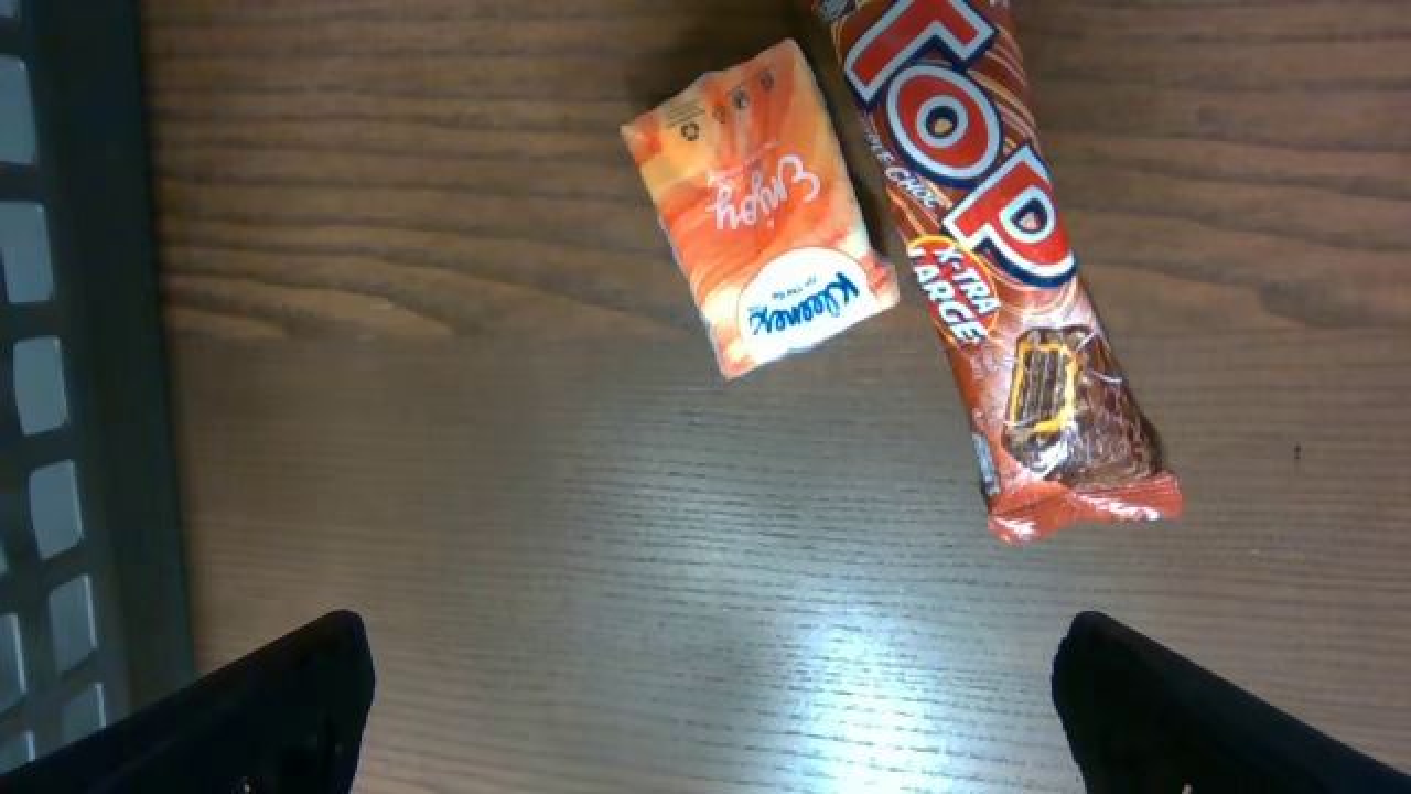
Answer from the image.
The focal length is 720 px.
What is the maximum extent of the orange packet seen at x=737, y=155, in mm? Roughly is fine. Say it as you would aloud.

Seventy-four millimetres

